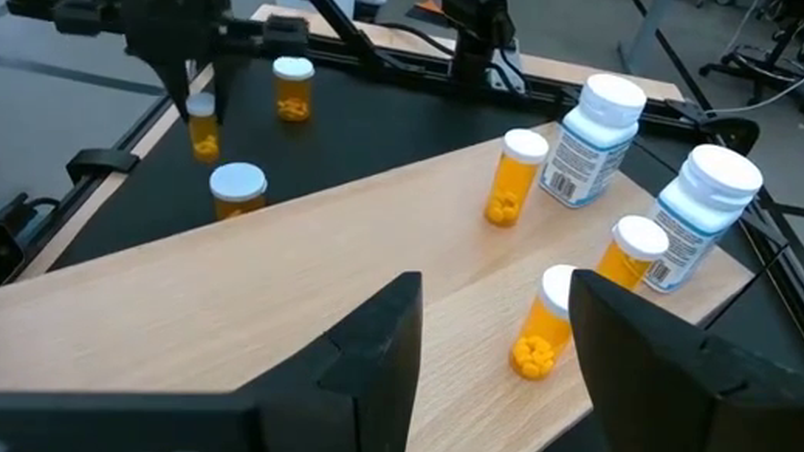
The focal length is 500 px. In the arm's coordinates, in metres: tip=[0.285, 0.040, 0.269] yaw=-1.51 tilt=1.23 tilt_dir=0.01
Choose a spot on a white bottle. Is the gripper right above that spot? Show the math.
White bottle: pixel (700, 202)
Going straight down, the gripper lands: below the picture
Gap right in the picture ≈ 0.138 m
Gap up in the picture ≈ 0.135 m
Picture right, in the arm's axes = (cos(yaw), sin(yaw)) = (cos(-1.51), sin(-1.51)) = (0.061, -0.998)
Picture up, in the arm's axes = (-sin(yaw), cos(yaw)) = (0.998, 0.061)
Move = gap right × picture right + gap up × picture up = 0.138 × (0.061, -0.998) + 0.135 × (0.998, 0.061) = (0.143, -0.129) m
Goal = tip + move = (0.285, 0.040) + (0.143, -0.129) = (0.428, -0.089) m
Distance to move = √(0.143² + (-0.129)²) = 0.193 m
Lined up (within 0.02 m)? 0.193 ≥ 0.02, so no
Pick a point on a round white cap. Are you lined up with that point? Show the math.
Round white cap: pixel (236, 178)
Going straight down, the gripper lands: below the picture
Gap right in the picture ≈ -0.164 m
Gap up in the picture ≈ 0.267 m
Picture right, in the arm's axes = (cos(yaw), sin(yaw)) = (cos(-1.51), sin(-1.51)) = (0.061, -0.998)
Picture up, in the arm's axes = (-sin(yaw), cos(yaw)) = (0.998, 0.061)
Move = gap right × picture right + gap up × picture up = -0.164 × (0.061, -0.998) + 0.267 × (0.998, 0.061) = (0.256, 0.180) m
Goal = tip + move = (0.285, 0.040) + (0.256, 0.180) = (0.541, 0.220) m
Distance to move = √(0.256² + 0.180²) = 0.313 m
Lined up (within 0.02 m)? 0.313 ≥ 0.02, so no
